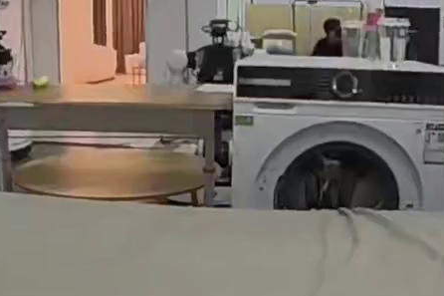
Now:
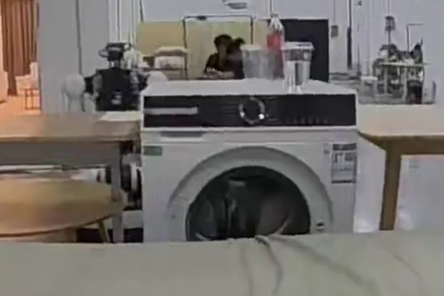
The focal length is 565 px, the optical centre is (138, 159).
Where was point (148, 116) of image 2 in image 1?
[241, 85]
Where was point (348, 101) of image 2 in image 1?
[443, 80]
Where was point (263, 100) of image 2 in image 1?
[356, 74]
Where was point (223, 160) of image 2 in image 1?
[314, 134]
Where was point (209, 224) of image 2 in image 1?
[299, 199]
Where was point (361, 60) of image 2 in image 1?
out of view
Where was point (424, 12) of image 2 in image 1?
out of view
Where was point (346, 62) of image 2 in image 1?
out of view
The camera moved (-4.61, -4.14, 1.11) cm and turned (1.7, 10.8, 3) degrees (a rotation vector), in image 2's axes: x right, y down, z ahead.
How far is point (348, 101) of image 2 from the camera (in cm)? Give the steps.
In image 1: (443, 80)
Lens distortion: too large to triangulate
Estimated depth: about 144.1 cm
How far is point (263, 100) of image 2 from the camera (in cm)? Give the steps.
In image 1: (356, 74)
Lens distortion: too large to triangulate
Estimated depth: about 145.3 cm
